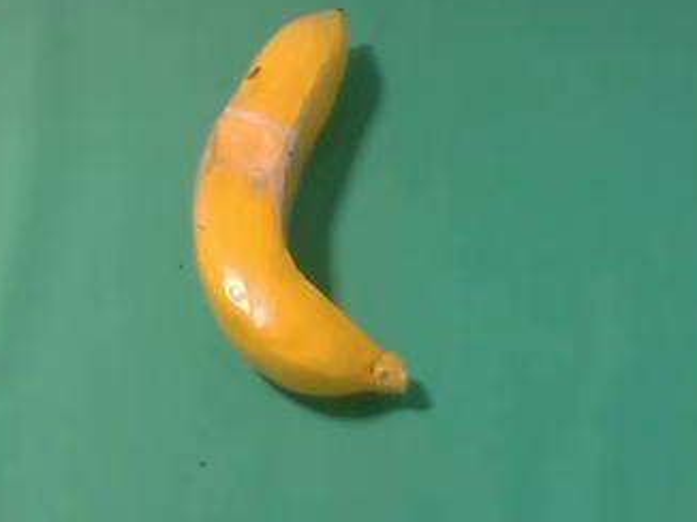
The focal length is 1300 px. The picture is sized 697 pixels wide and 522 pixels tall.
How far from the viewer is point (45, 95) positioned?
55.3cm

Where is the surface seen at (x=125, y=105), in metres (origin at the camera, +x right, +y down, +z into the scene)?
(-0.091, -0.063, 0.547)

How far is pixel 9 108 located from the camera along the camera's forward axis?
0.55m

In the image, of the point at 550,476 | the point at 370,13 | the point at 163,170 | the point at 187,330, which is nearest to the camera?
the point at 550,476

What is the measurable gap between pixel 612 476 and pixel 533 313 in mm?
72

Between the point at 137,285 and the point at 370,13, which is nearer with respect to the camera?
the point at 137,285

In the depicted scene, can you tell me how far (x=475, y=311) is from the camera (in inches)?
18.17

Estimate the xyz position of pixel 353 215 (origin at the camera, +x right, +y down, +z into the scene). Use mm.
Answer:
(2, -17, 497)

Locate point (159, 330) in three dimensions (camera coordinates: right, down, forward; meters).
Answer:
(-0.066, 0.025, 0.465)

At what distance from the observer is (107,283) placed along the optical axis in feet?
1.58

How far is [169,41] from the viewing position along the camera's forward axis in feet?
1.88

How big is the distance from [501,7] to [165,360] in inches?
9.13

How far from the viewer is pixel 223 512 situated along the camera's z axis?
412mm

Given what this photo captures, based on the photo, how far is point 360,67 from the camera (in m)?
0.56

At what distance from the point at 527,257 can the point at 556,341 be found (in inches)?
1.61

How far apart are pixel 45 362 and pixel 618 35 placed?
0.28m

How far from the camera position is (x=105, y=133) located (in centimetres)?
53.5

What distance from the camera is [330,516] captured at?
408 millimetres

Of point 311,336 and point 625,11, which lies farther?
point 625,11

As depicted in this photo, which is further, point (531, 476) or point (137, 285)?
point (137, 285)

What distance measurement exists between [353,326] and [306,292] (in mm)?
19

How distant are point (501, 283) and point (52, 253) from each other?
16.5 centimetres

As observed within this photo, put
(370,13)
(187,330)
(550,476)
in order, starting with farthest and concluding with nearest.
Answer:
(370,13) → (187,330) → (550,476)
